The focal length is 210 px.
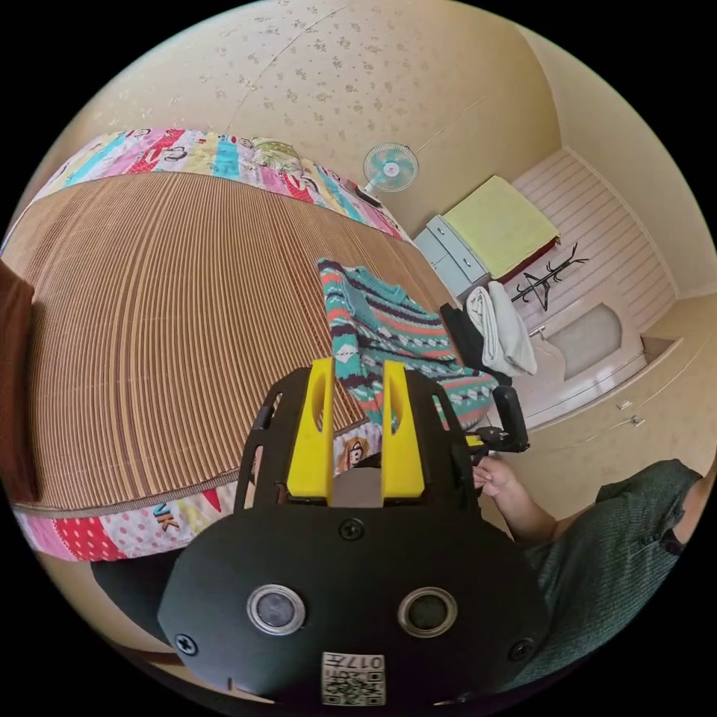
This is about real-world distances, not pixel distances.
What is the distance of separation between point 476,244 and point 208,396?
126.53 inches

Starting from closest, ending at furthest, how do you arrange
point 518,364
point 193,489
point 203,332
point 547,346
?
point 193,489 < point 203,332 < point 518,364 < point 547,346

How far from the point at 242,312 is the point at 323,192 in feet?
3.91

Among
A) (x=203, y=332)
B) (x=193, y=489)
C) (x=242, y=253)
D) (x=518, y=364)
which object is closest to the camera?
(x=193, y=489)

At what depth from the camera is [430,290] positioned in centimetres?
120.4

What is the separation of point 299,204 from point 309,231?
25.6 cm

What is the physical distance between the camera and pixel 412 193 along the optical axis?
79.39 inches

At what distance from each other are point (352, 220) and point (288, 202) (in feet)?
1.42

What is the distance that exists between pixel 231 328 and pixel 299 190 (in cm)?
103.7

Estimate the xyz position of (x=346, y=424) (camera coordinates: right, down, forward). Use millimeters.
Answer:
(-34, 122, 435)

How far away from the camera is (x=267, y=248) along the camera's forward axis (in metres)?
0.54

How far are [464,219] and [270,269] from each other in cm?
308.5

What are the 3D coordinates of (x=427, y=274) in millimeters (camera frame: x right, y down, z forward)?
(450, -635, 1329)

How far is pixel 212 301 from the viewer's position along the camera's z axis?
363 mm

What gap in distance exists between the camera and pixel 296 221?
70.6 centimetres

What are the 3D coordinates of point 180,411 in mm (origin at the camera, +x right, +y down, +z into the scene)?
(-286, 71, 252)

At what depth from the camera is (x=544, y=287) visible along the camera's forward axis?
2100mm

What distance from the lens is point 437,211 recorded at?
2429mm

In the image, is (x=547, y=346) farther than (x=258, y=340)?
Yes

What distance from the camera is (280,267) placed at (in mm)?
537

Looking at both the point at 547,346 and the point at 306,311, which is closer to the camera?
the point at 306,311

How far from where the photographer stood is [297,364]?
435 millimetres

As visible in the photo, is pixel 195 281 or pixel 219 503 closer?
pixel 219 503
